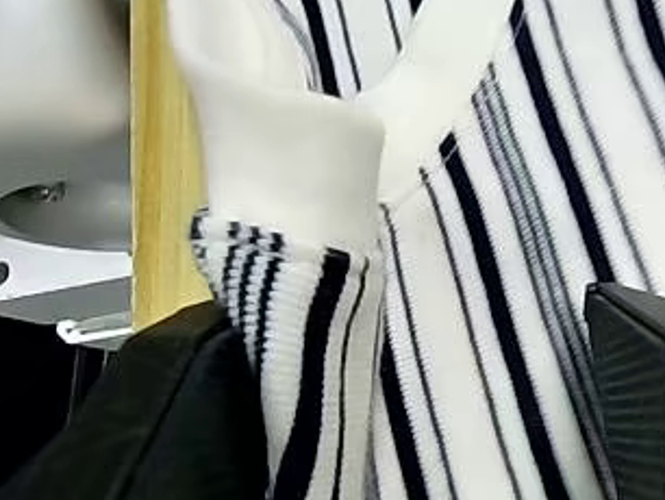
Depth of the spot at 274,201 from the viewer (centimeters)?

8.9 centimeters

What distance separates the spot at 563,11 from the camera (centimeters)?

11.6 centimeters

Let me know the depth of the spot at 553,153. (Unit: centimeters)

10.9 centimeters

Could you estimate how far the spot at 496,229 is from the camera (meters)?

0.110 meters

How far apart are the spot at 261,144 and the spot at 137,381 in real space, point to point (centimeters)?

3.3 centimeters

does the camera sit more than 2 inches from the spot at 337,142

yes

